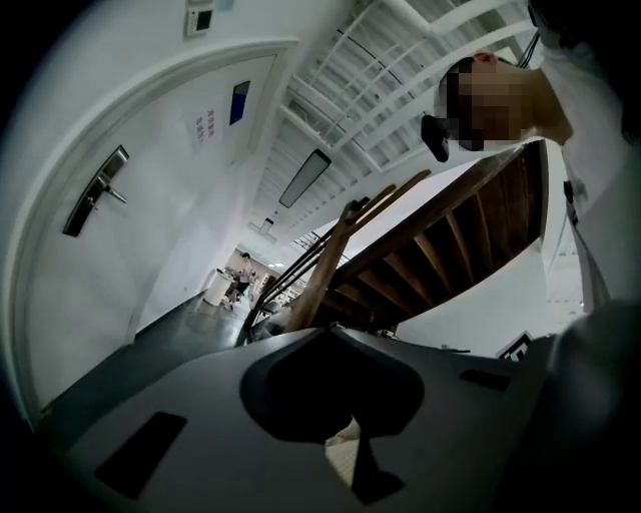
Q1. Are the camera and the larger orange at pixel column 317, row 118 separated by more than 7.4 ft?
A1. I can't see the larger orange here.

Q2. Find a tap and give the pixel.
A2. There isn't a tap in this view.

